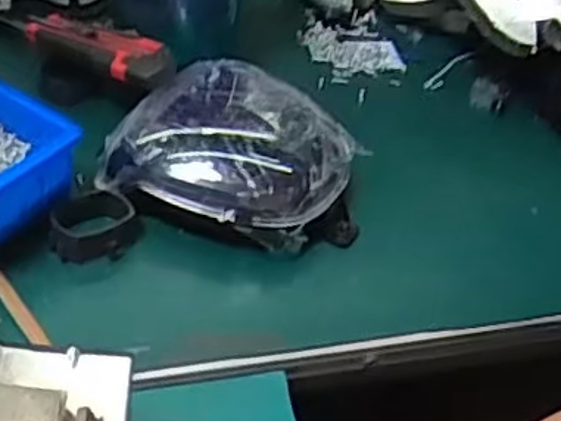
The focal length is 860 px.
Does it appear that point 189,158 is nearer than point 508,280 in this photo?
Yes

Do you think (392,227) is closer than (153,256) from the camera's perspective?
No

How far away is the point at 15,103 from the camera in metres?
0.493

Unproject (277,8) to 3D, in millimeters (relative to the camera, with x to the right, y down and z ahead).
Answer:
(-4, -164, 710)

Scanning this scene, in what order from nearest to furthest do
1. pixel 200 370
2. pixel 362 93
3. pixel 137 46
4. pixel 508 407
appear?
pixel 200 370
pixel 137 46
pixel 362 93
pixel 508 407

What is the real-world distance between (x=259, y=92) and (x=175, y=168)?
0.072 m

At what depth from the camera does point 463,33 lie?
719mm

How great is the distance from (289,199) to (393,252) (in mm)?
90

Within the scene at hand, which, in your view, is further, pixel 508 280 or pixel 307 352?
pixel 508 280

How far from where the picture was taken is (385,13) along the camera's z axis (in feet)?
2.322

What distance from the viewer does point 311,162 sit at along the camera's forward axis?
50.5cm

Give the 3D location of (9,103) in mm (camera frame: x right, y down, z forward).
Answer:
(-159, -63, 496)

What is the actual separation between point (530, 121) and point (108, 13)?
12.82 inches

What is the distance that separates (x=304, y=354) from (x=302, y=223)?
0.081 metres

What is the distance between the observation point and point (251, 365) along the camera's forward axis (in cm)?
44.3

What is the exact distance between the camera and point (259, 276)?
50.1cm

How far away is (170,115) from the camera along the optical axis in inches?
20.03

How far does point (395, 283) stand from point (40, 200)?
223mm

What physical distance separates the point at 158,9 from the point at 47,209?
0.249m

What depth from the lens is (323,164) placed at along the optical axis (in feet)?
1.666

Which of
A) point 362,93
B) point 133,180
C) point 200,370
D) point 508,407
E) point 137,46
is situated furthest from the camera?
point 508,407

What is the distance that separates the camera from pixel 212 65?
1.774ft

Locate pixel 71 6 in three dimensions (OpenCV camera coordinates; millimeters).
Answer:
(-162, -158, 662)
